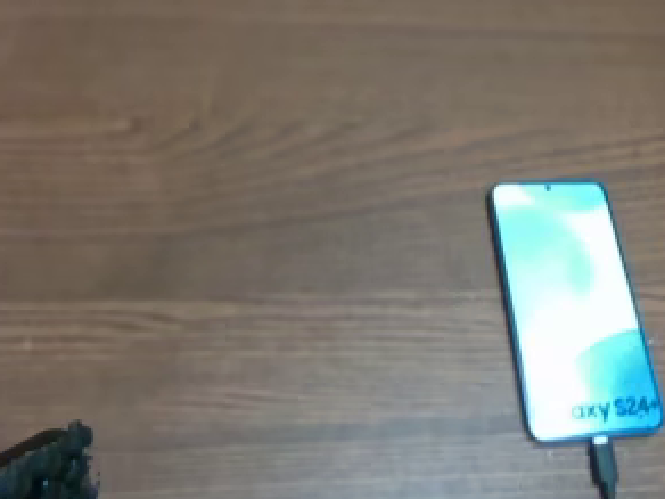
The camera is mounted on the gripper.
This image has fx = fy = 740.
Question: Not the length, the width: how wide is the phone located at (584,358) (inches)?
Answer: About 3.0 in, judging by the image.

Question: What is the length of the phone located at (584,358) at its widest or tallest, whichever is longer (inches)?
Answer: Roughly 6.1 in at its longest.

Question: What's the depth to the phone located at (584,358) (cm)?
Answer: It's about 40.9 cm away.

